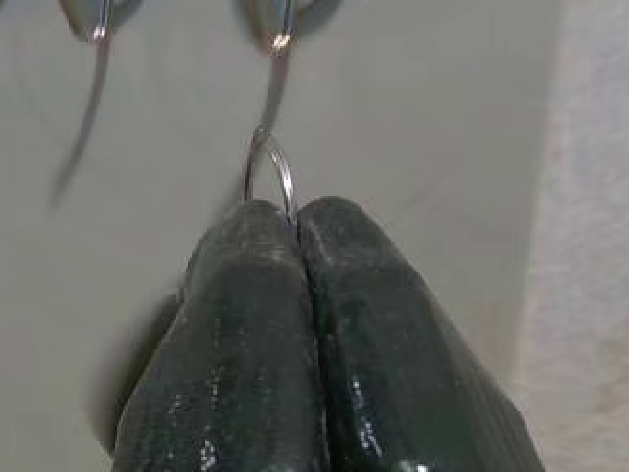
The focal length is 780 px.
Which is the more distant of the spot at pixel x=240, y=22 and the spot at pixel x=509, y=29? The spot at pixel x=240, y=22.
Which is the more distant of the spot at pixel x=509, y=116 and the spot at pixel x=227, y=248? The spot at pixel x=509, y=116.
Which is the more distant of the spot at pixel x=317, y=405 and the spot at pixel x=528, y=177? The spot at pixel x=528, y=177.
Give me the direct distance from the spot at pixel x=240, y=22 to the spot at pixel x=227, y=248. About 12.0 cm.
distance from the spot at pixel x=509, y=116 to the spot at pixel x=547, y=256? About 2.8 cm.
